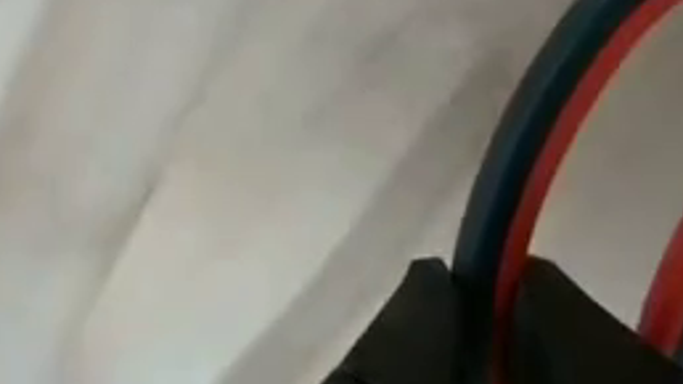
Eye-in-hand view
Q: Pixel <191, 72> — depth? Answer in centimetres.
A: 14.5 centimetres.
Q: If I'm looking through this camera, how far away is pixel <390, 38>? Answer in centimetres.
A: 13.4 centimetres.
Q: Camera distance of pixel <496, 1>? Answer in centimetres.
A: 12.8 centimetres.
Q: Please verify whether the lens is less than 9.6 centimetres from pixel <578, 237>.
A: No.
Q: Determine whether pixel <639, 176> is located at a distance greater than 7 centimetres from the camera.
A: Yes.
